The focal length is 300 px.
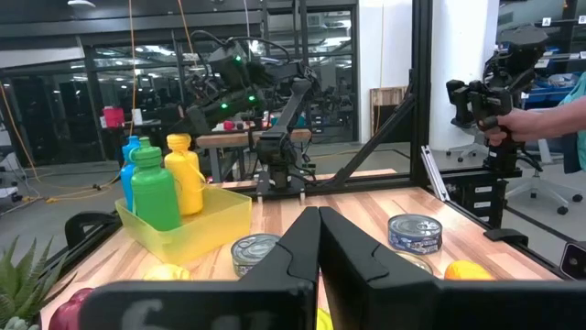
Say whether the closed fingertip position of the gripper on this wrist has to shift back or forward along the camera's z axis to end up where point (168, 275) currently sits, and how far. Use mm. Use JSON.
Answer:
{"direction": "forward", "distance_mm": 245}

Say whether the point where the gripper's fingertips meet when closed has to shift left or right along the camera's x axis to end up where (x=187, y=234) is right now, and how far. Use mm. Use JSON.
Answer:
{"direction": "left", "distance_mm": 187}

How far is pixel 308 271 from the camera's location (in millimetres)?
61

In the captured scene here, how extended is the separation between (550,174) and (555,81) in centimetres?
127.8

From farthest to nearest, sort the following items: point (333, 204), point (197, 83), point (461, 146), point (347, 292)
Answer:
point (461, 146) > point (333, 204) > point (197, 83) > point (347, 292)

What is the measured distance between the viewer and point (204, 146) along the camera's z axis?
2000 millimetres

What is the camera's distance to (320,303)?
376mm

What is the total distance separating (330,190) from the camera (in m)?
0.78

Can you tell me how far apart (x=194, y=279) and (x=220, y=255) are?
0.07m

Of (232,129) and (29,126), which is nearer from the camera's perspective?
(232,129)

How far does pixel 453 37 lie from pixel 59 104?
5309mm

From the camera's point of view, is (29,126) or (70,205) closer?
(70,205)

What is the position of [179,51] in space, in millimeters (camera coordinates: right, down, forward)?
(-1548, -1563, 3963)

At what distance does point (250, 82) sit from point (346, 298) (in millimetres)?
596

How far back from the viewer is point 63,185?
4.08 meters

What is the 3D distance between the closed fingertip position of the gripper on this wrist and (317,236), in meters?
0.03

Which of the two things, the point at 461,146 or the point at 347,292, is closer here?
the point at 347,292

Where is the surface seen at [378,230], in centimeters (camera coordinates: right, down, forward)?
(15.8, 11.8, 56.2)

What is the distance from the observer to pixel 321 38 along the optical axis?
14.489 feet

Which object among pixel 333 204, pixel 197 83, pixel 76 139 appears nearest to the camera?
pixel 197 83

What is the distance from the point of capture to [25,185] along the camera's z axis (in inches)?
161.71

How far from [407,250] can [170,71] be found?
429.6 cm

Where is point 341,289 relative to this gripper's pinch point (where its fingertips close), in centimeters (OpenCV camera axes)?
(0.2, 1.1, -3.5)

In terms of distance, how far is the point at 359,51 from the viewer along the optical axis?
4344mm

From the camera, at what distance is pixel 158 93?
4104mm

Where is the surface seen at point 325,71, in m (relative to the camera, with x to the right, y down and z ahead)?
(0.463, -1.478, 4.512)

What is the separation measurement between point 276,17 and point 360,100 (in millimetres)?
1743
